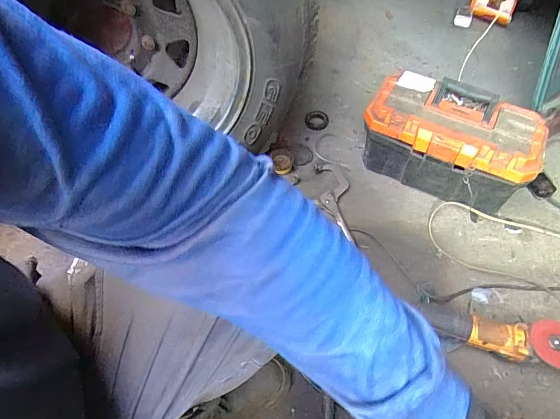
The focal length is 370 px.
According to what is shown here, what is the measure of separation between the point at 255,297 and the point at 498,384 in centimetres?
66.5

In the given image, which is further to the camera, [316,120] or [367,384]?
[316,120]

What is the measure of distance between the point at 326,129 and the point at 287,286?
90.5 cm

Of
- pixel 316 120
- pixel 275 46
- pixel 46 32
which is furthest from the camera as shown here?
pixel 316 120

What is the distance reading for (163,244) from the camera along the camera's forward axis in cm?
26.0

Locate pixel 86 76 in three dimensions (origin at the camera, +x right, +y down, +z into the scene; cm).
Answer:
(-10.1, -7.0, 21.0)

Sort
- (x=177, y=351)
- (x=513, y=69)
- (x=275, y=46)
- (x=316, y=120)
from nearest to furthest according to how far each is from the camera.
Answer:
(x=177, y=351)
(x=275, y=46)
(x=316, y=120)
(x=513, y=69)

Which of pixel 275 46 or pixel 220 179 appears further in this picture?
pixel 275 46

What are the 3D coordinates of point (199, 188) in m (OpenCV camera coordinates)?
(-0.050, -0.013, 0.240)

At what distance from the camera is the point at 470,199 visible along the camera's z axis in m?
0.881

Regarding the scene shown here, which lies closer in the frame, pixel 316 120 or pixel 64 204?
pixel 64 204

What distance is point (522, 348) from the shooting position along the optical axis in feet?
2.126

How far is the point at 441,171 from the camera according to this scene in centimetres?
84.4

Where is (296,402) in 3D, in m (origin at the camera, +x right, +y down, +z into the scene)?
(0.031, 0.357, 0.676)

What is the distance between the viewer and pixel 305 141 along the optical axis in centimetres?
107.8

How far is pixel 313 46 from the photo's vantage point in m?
0.806

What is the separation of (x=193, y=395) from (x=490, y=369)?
606mm

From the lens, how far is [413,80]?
901mm

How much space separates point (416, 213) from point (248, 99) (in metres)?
0.490

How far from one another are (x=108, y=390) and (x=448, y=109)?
840 mm

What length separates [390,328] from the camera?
10.09 inches

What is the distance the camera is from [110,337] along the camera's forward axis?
367 millimetres

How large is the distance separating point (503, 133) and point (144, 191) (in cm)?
80.6
